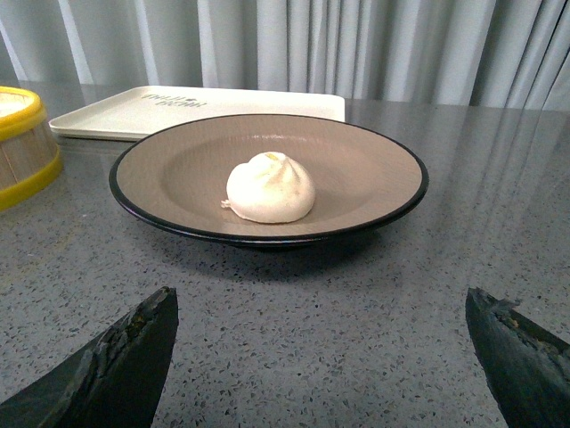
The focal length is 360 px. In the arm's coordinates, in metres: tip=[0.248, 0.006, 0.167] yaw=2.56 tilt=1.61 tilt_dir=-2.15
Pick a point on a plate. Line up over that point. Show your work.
Plate: pixel (169, 180)
Where the gripper would land: below the picture
Error right in the picture ≈ -0.094 m
Error up in the picture ≈ 0.161 m
Picture right, in the arm's axes = (cos(yaw), sin(yaw)) = (cos(2.56), sin(2.56)) = (-0.836, 0.549)
Picture up, in the arm's axes = (-sin(yaw), cos(yaw)) = (-0.549, -0.836)
Move = error right × picture right + error up × picture up = -0.094 × (-0.836, 0.549) + 0.161 × (-0.549, -0.836) = (-0.010, -0.186) m
Goal = tip + move = (0.248, 0.006) + (-0.010, -0.186) = (0.238, -0.180) m
Distance to move = √((-0.010)² + (-0.186)²) = 0.186 m
Already lined up (within 0.02 m)? 0.186 ≥ 0.02, so no
